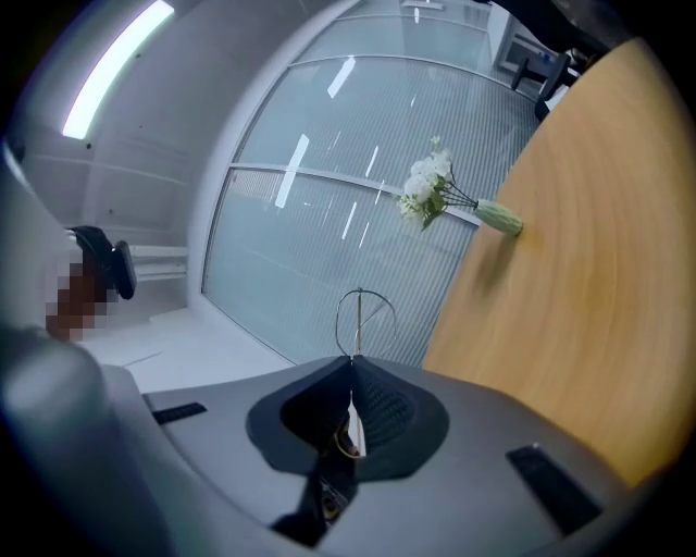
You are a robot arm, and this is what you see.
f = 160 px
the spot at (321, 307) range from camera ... 84.6 cm
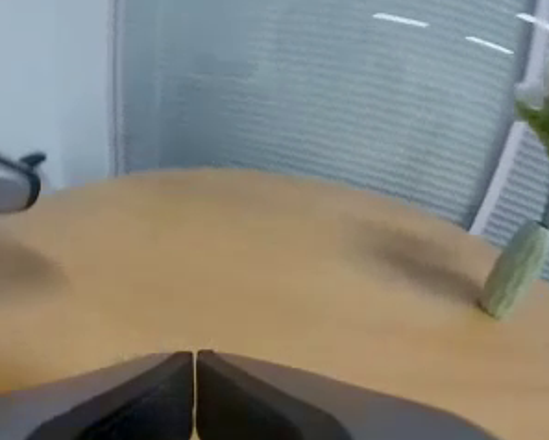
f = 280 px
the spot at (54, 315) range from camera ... 19.4 cm
